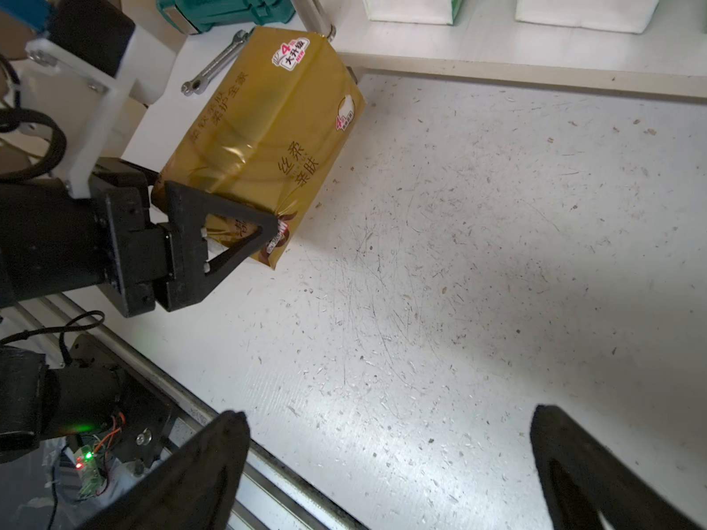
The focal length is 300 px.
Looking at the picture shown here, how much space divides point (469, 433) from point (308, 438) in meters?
0.146

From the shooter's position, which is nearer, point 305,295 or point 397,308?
point 397,308

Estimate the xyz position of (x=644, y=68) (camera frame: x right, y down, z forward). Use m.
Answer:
(0.201, -0.126, 0.182)

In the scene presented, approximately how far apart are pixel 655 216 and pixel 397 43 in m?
0.260

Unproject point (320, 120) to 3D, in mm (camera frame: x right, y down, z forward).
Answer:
(-25, -107, 236)

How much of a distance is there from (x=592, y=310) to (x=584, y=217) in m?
0.073

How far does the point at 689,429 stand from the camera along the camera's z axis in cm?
18.0

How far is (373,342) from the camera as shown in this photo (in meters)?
0.281

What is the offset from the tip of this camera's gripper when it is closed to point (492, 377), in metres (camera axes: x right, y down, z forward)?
(0.104, 0.037, 0.139)

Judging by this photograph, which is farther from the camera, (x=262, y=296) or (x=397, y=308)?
(x=262, y=296)

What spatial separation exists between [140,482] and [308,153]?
0.212 meters

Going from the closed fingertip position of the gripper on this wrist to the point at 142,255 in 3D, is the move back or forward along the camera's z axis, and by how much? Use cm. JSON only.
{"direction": "forward", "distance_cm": 7.9}

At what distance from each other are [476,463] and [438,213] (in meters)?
0.203

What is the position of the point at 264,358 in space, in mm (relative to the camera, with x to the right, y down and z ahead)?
(-90, 91, 322)

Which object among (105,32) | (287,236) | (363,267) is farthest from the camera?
(363,267)

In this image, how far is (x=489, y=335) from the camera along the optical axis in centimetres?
24.2

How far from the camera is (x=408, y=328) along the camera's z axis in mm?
270

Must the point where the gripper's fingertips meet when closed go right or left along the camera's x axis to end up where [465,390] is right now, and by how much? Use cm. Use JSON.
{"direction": "right", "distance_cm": 8.4}

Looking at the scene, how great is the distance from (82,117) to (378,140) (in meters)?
0.246

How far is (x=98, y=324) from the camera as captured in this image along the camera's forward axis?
1.368 feet

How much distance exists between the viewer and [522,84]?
0.281m

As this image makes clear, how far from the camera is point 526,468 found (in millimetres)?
211

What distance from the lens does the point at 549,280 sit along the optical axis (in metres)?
0.234

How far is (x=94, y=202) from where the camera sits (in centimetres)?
17.4

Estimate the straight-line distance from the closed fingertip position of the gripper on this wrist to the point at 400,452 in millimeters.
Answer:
185

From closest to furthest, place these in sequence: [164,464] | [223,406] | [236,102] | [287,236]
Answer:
[164,464]
[236,102]
[287,236]
[223,406]

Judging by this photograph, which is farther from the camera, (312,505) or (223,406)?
(223,406)
